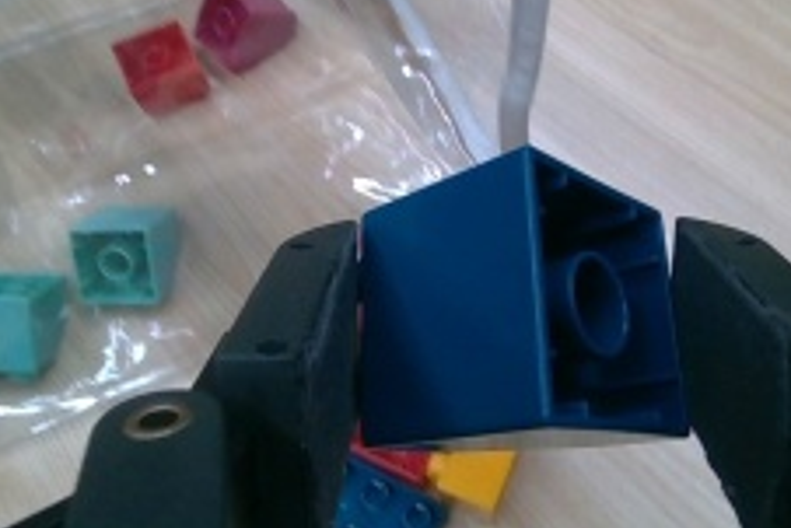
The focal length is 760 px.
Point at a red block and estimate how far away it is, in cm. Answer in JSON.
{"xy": [152, 54], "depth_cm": 34.1}
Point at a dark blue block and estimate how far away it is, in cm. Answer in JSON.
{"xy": [390, 515], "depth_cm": 25.1}
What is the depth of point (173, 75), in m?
0.343
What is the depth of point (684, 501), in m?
0.259
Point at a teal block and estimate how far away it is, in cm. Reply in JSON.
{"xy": [127, 236], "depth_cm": 28.9}
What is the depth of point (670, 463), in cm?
26.6
